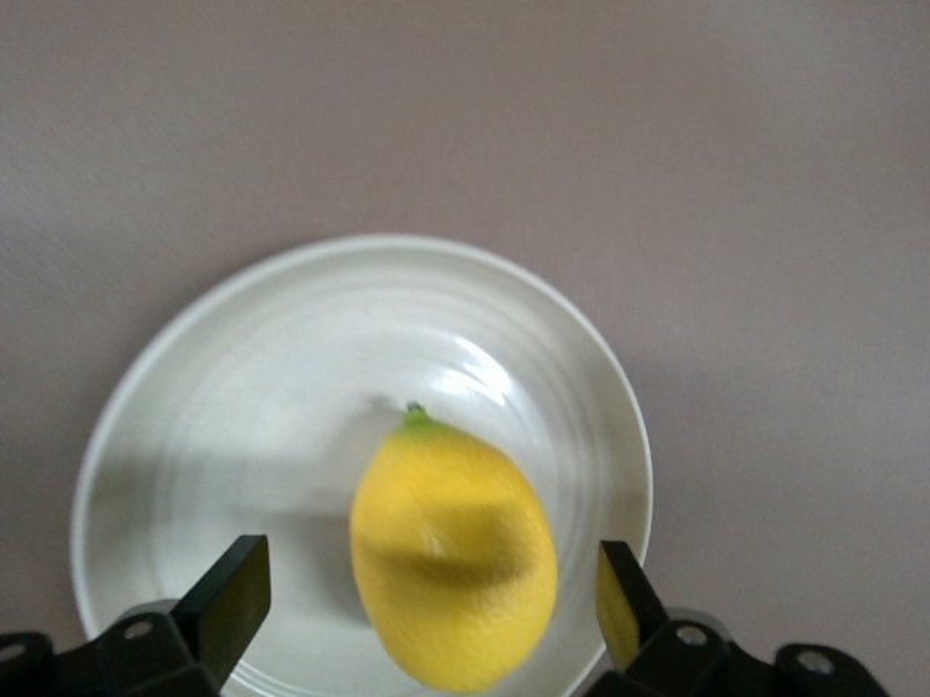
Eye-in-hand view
Q1. In inches, what is the displacement from the camera's optical center to the lemon? Use the axes x forward, y left, z up.
A1. (6.2, 0.2, -2.3)

